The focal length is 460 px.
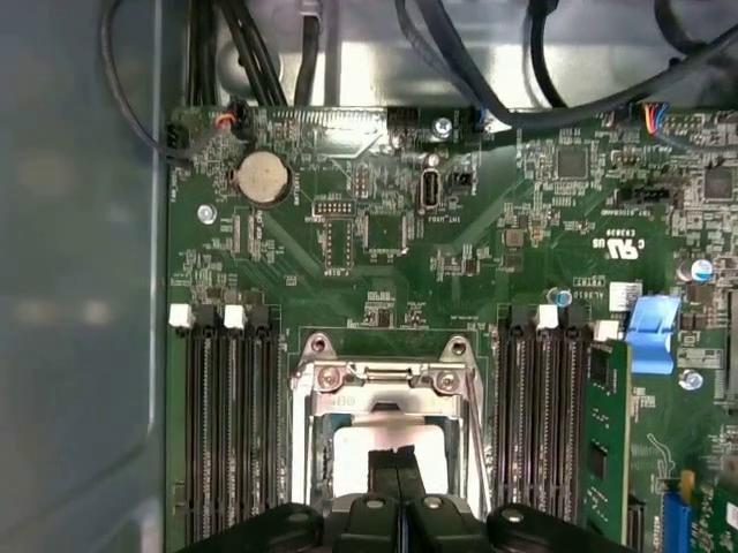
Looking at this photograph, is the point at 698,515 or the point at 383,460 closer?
the point at 383,460

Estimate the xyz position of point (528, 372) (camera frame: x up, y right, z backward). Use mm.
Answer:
(-36, 63, -179)

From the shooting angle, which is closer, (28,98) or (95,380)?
(28,98)

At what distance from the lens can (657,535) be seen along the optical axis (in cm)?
18.1

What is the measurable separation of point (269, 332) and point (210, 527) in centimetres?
8.6

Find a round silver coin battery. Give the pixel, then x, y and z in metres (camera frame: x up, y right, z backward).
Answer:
(262, 175), at (0.041, -0.041, -0.178)

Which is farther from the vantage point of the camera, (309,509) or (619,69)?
(619,69)

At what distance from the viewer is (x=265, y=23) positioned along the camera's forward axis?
202 millimetres

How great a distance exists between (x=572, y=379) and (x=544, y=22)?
0.483 feet

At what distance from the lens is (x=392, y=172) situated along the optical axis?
7.21 inches

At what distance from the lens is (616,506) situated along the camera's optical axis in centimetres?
15.3

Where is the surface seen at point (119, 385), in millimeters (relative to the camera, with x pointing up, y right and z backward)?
(-36, -86, -157)

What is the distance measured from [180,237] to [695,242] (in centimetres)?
20.7

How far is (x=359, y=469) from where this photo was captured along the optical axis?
17.3 centimetres

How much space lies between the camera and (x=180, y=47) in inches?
7.62

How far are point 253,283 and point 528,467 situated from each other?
0.132m

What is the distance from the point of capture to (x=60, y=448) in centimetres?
12.8

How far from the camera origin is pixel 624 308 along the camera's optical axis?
181 millimetres
